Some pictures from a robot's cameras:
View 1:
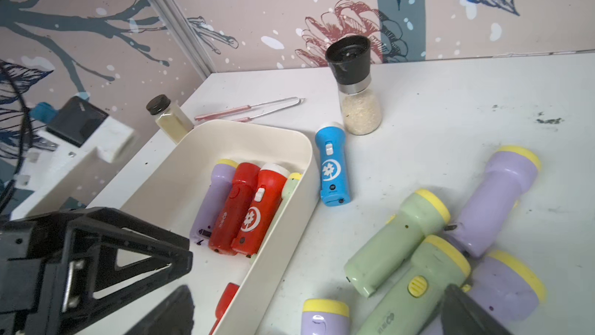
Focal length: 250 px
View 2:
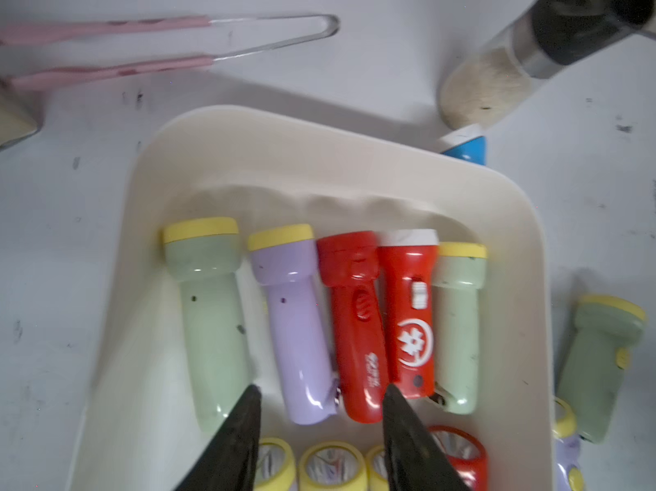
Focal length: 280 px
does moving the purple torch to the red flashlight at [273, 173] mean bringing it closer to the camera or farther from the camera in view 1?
farther
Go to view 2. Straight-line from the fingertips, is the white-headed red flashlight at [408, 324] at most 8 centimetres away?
no
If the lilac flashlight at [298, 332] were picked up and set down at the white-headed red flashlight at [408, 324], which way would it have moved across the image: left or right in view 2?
right
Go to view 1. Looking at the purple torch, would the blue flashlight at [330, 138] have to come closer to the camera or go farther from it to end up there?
closer
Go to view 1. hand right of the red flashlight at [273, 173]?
yes
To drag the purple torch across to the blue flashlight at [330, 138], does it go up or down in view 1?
up
